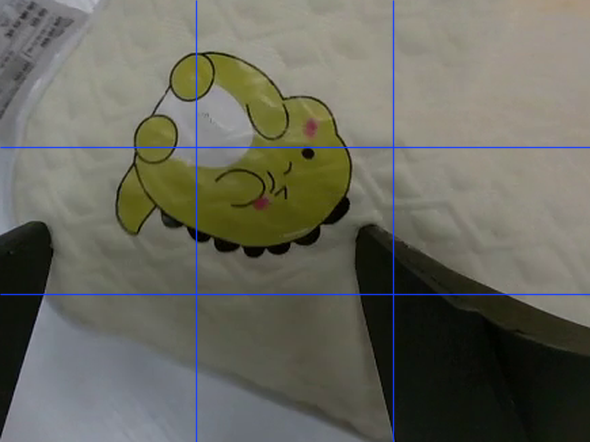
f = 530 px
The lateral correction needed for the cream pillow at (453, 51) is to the right.
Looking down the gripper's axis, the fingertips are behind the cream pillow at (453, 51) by 1.5 in.
